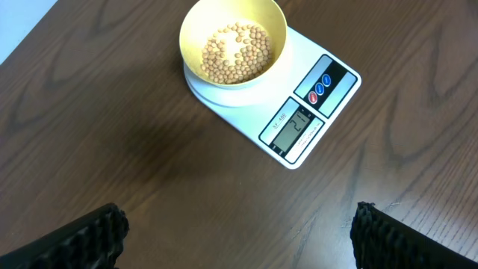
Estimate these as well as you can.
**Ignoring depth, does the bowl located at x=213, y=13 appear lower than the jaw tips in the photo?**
no

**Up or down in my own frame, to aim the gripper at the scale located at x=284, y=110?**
down

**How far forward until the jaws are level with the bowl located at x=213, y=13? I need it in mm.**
approx. 256 mm

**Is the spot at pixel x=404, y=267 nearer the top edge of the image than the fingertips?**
no

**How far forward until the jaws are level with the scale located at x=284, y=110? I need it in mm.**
approx. 215 mm

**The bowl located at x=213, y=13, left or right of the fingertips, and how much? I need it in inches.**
left 1.3 in

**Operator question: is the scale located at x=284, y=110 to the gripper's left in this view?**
no

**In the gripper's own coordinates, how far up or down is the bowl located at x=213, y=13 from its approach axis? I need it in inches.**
up 2.9 in

